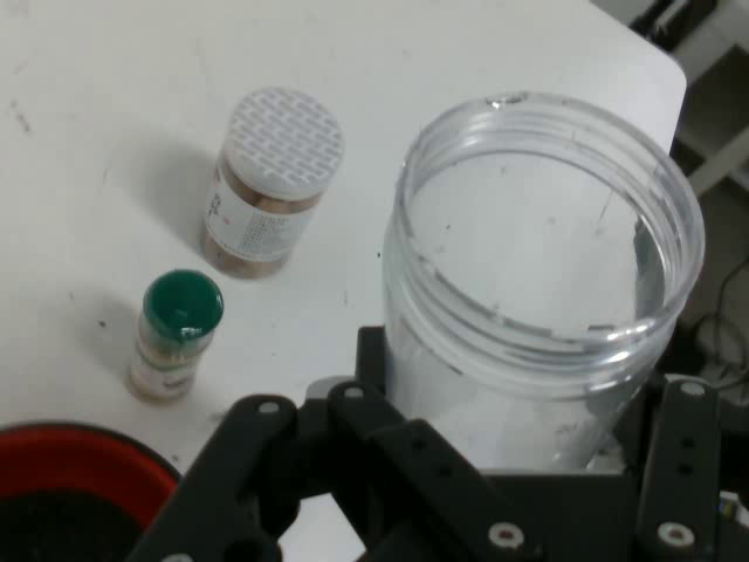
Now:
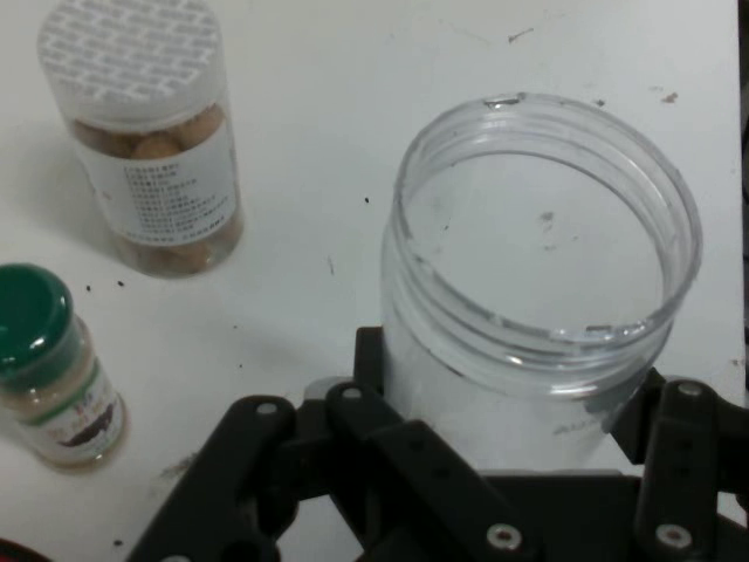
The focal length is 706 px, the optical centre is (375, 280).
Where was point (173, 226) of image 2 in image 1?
[260, 250]
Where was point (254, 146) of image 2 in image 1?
hidden
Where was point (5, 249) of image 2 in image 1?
[118, 224]
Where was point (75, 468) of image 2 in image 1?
[155, 400]
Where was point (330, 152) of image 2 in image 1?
[361, 211]
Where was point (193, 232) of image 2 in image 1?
[269, 255]
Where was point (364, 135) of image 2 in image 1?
[387, 204]
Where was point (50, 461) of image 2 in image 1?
[141, 391]
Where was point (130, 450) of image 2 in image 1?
[190, 395]
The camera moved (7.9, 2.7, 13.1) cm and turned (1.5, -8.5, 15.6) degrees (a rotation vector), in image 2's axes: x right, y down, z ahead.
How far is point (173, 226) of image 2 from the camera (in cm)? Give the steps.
In image 1: (260, 250)
Lens distortion: small
Corrected for the turn = (260, 250) rotated by (-1.5, 8.5, -15.6) degrees = (363, 286)
Parallax in x = 363 - 173 = 190 px
Pixels from centre = 363 - 375 = -12 px
Depth = (focal length * move right - pixels from centre * move ahead) / parallax = (706 * 7.9 - (-12) * 13.1) / 190 = (5577.4 - (-157.2)) / 190 = 5734.6 / 190 = 30.2 cm
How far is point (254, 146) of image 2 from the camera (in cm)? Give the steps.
In image 1: hidden, so can't triangulate
Depth by eye ~ 38.7 cm
